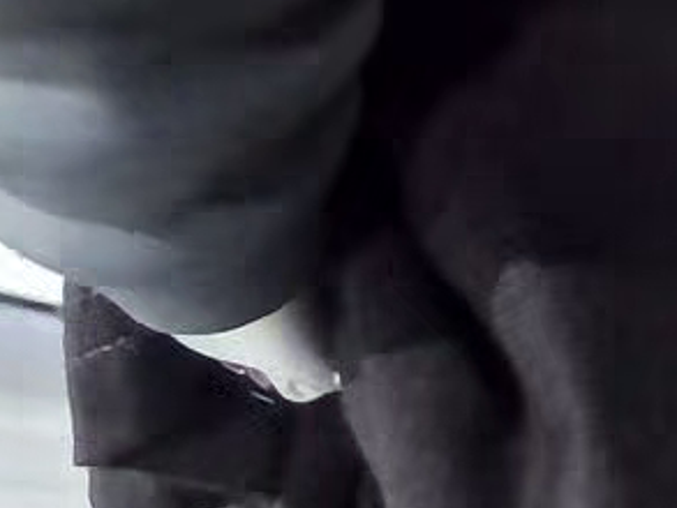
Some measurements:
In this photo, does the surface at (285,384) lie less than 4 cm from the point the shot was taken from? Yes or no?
no
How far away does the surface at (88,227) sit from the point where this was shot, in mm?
approx. 54 mm
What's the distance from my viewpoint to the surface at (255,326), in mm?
approx. 72 mm
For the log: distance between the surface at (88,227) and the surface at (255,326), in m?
approx. 0.022 m
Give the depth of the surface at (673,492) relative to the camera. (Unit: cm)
approx. 4.8 cm
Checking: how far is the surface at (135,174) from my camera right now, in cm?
approx. 4.7 cm
